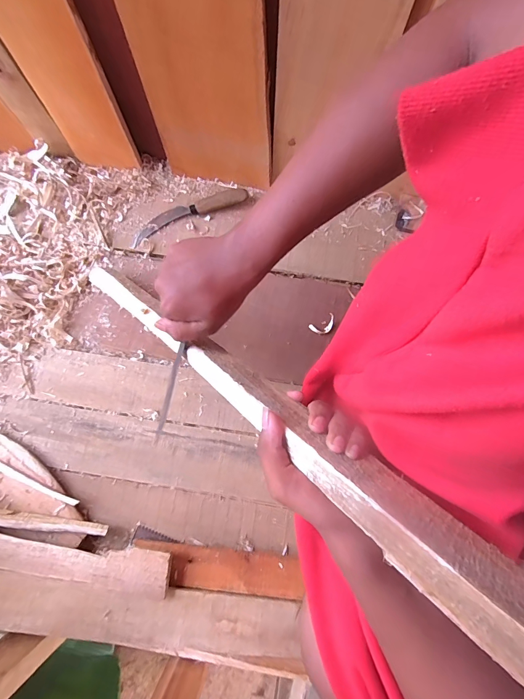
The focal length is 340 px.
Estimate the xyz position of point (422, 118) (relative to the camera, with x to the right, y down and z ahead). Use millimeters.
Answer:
(64, -92, 138)

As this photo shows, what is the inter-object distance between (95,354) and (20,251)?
0.687 feet

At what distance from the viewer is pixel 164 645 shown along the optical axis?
41.3 centimetres

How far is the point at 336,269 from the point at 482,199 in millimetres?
438

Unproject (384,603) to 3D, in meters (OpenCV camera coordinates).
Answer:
(0.094, 0.194, 0.264)

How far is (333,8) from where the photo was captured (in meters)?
0.338

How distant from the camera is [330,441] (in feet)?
0.916

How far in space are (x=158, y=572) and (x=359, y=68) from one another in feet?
2.106

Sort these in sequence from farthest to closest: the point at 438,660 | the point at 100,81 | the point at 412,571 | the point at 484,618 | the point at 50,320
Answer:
the point at 50,320
the point at 100,81
the point at 438,660
the point at 412,571
the point at 484,618

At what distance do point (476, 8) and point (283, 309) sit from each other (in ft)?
1.268

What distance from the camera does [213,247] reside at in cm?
34.1

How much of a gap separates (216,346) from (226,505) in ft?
0.821

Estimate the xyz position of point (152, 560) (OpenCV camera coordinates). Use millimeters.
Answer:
(-135, 260, 425)

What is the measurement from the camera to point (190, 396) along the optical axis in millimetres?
531

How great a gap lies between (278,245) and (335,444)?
191 mm

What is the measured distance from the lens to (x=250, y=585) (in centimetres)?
43.9

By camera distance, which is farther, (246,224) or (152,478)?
(152,478)

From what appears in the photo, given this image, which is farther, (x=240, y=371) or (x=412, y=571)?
(x=240, y=371)

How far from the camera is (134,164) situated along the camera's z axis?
0.595 m

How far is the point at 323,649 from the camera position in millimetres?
324

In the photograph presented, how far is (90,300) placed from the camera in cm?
56.6

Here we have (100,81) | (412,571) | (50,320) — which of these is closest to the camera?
(412,571)

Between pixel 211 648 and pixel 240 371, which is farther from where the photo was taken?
pixel 211 648
